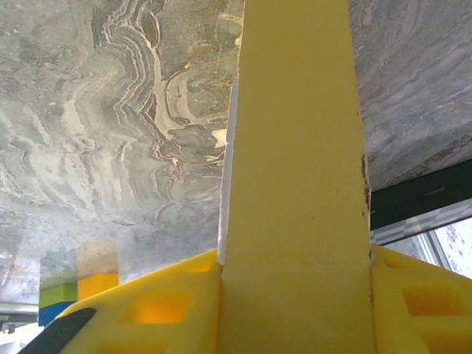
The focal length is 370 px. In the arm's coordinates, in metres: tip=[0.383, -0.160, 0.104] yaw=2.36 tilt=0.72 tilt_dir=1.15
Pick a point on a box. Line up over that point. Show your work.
Box: at (297, 137)
Spot straight below the gripper: (219, 14)
Offset right in the picture ≈ 0.009 m
Offset up in the picture ≈ 0.020 m (measured parallel to the ground, though from here the point appears below the landing spot)
Picture right, in the arm's axes = (cos(yaw), sin(yaw)) = (cos(2.36), sin(2.36)) = (-0.710, 0.704)
Picture up, in the arm's axes = (-sin(yaw), cos(yaw)) = (-0.704, -0.710)
Move = offset right × picture right + offset up × picture up = 0.009 × (-0.710, 0.704) + 0.020 × (-0.704, -0.710) = (-0.020, -0.008) m
New position = tip + move = (0.383, -0.160) + (-0.020, -0.008) = (0.363, -0.168) m
Length of the move = √((-0.020)² + (-0.008)²) = 0.022 m
Lined up already (within 0.02 m)? 0.022 ≥ 0.02, so no
